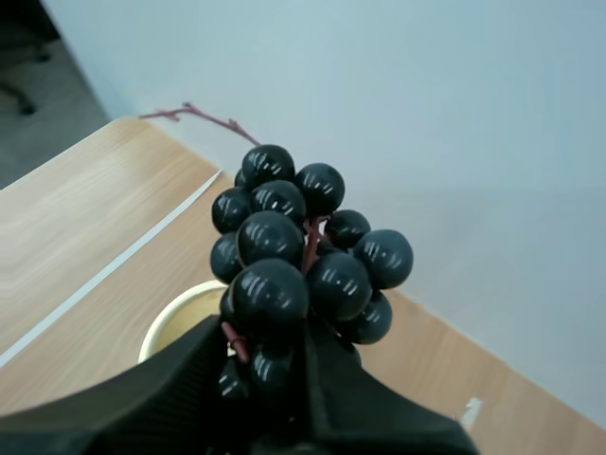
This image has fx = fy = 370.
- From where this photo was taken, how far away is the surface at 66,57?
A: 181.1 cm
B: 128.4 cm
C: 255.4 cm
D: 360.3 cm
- A
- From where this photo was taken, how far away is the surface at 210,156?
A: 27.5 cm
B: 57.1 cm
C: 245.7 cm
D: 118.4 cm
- B
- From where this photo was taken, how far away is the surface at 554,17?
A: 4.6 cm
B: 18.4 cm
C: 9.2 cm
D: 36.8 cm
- B
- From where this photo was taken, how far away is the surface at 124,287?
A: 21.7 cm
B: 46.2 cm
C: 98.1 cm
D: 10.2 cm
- B
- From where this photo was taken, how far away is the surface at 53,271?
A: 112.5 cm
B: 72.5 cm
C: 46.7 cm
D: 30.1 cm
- C
